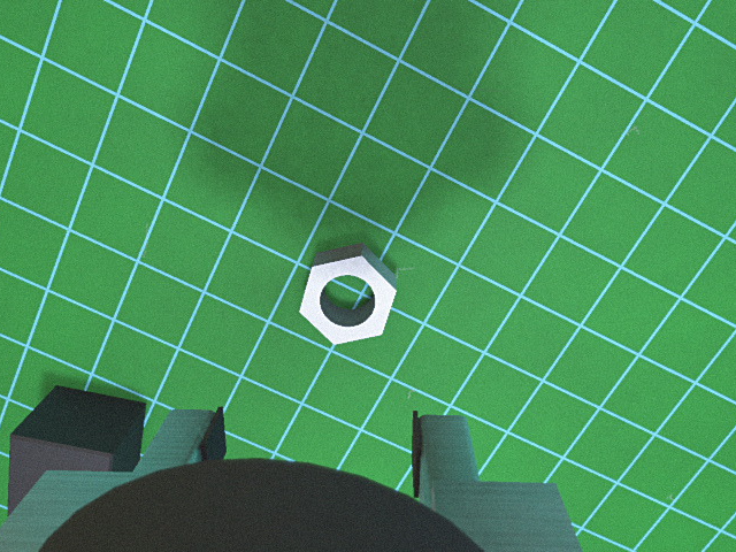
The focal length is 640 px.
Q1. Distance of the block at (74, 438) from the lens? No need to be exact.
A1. 0.24 m.

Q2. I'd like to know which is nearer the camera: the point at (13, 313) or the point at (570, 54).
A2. The point at (570, 54).

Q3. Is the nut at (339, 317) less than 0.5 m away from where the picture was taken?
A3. Yes.

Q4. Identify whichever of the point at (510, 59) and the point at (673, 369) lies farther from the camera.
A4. The point at (673, 369).

